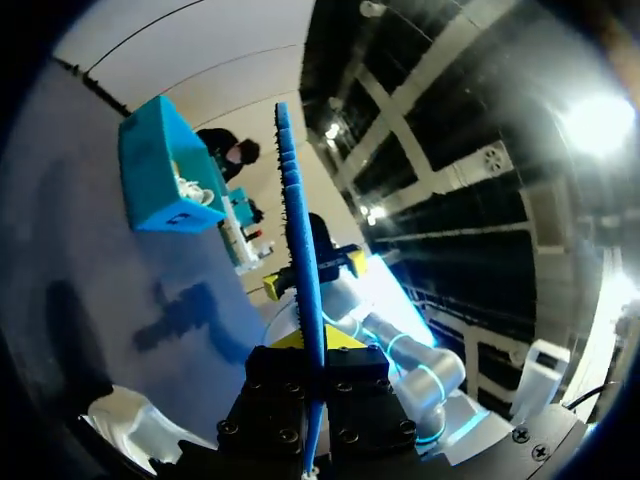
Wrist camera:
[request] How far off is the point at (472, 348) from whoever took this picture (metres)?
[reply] 4.03 m
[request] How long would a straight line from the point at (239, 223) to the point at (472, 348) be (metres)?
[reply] 6.09 m
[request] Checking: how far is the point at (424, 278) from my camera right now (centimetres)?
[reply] 526 cm
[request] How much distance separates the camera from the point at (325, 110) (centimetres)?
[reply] 555 cm
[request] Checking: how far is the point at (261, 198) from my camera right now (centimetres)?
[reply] 251 cm
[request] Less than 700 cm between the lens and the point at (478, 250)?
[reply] yes
